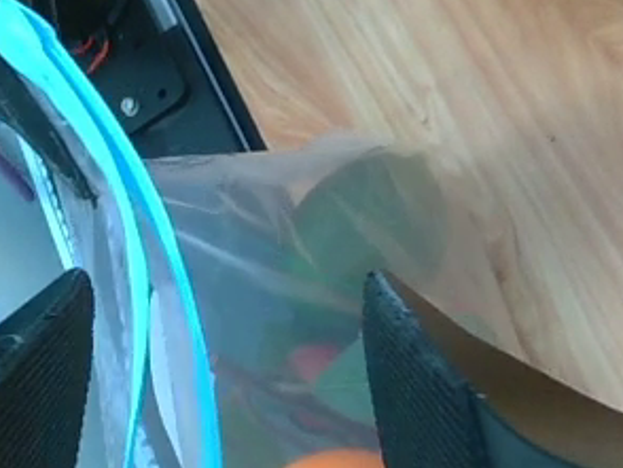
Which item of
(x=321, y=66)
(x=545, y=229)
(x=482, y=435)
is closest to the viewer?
(x=482, y=435)

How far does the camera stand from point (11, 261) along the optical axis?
49.7 centimetres

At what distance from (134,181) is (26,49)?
37mm

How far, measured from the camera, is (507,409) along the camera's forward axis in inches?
3.47

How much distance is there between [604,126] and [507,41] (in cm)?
6.5

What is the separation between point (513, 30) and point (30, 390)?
1.194ft

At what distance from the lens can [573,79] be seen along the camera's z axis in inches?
15.82

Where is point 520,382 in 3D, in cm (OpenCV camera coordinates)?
(2.4, 1.7, 9.7)

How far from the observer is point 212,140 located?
1.509 feet

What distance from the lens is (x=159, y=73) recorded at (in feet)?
1.563

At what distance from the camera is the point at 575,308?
0.383 meters

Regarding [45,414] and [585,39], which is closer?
[45,414]

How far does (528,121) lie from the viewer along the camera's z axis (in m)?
0.406

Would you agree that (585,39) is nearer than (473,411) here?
No

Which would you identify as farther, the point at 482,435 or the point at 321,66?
the point at 321,66

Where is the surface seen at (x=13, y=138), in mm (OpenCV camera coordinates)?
(-193, -61, 514)

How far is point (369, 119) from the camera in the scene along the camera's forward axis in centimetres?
43.4

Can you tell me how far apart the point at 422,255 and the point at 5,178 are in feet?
0.922

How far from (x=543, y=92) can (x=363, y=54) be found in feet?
0.317

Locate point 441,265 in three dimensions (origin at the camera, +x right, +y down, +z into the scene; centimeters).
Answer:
(5.9, 1.4, 38.8)

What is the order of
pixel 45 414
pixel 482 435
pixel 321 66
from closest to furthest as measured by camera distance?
1. pixel 482 435
2. pixel 45 414
3. pixel 321 66

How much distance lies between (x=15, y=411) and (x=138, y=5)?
1.430 feet

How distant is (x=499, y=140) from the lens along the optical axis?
0.409 meters
